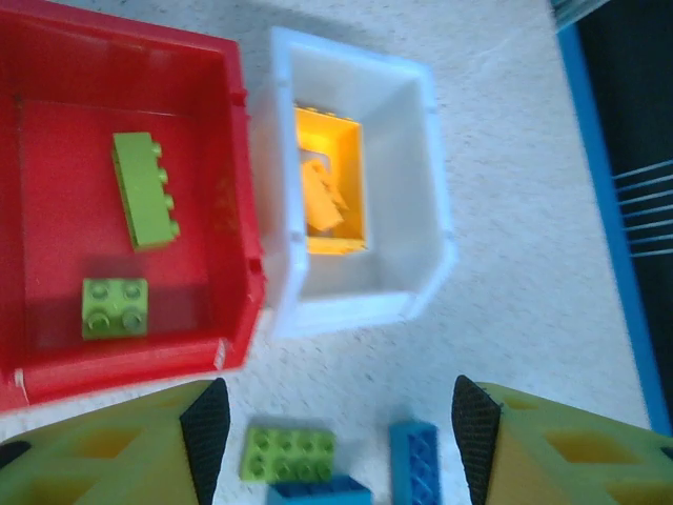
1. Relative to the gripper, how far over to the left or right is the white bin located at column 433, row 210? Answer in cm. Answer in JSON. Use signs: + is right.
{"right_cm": 6.2}
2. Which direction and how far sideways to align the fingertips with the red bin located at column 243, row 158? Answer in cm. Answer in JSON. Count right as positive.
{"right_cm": -5.2}
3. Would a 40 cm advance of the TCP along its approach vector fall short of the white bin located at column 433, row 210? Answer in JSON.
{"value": false}
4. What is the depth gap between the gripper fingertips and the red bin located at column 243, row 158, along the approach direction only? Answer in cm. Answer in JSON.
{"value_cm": 14.4}
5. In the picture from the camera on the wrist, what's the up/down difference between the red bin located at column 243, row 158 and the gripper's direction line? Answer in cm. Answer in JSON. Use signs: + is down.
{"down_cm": -1.9}
